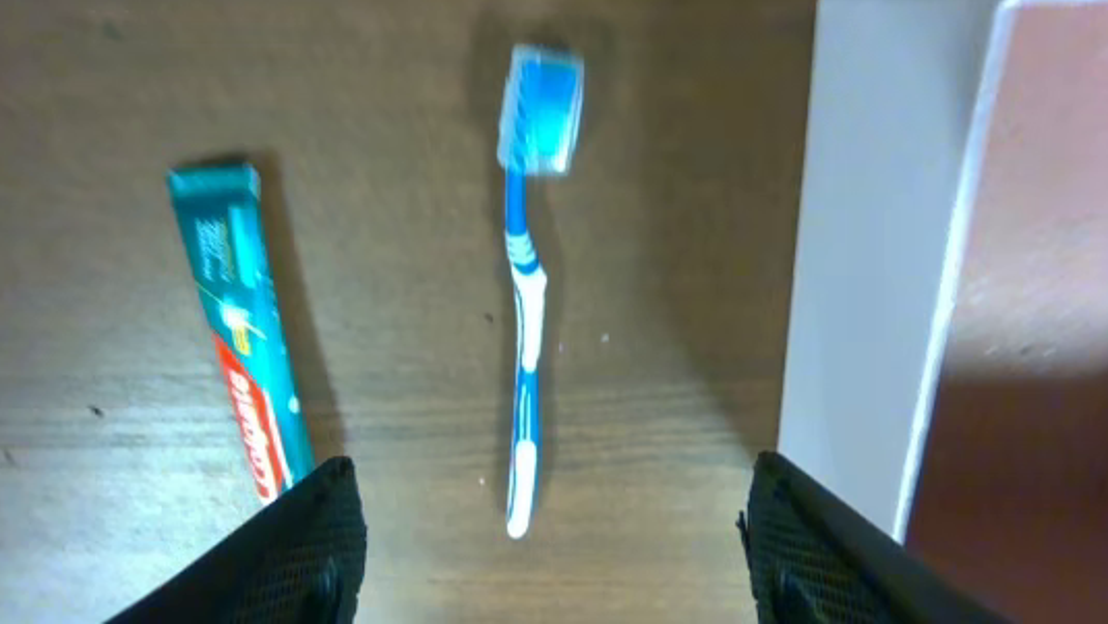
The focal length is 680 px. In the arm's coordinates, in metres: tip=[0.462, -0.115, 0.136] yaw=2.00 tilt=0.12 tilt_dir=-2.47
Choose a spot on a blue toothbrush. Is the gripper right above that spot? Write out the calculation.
Blue toothbrush: pixel (543, 88)
Where the gripper would land: (571, 211)
Gap right in the image ≈ -0.008 m
Gap up in the image ≈ 0.042 m
Image right, in the arm's axes = (cos(yaw), sin(yaw)) = (cos(2.00), sin(2.00)) = (-0.416, 0.909)
Image up, in the arm's axes = (-sin(yaw), cos(yaw)) = (-0.909, -0.416)
Move = gap right × image right + gap up × image up = -0.008 × (-0.416, 0.909) + 0.042 × (-0.909, -0.416) = (-0.035, -0.025) m
Target = tip + move = (0.462, -0.115) + (-0.035, -0.025) = (0.427, -0.140) m
Distance to move = √((-0.035)² + (-0.025)²) = 0.043 m
Lined up (within 0.02 m)? 0.043 ≥ 0.02, so no
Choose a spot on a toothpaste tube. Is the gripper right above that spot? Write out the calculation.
Toothpaste tube: pixel (216, 189)
Where the gripper would land: (571, 211)
Gap right in the image ≈ -0.118 m
Gap up in the image ≈ 0.008 m
Image right, in the arm's axes = (cos(yaw), sin(yaw)) = (cos(2.00), sin(2.00)) = (-0.416, 0.909)
Image up, in the arm's axes = (-sin(yaw), cos(yaw)) = (-0.909, -0.416)
Move = gap right × image right + gap up × image up = -0.118 × (-0.416, 0.909) + 0.008 × (-0.909, -0.416) = (0.042, -0.111) m
Target = tip + move = (0.462, -0.115) + (0.042, -0.111) = (0.504, -0.226) m
Distance to move = √(0.042² + (-0.111)²) = 0.119 m
Lined up (within 0.02 m)? 0.119 ≥ 0.02, so no
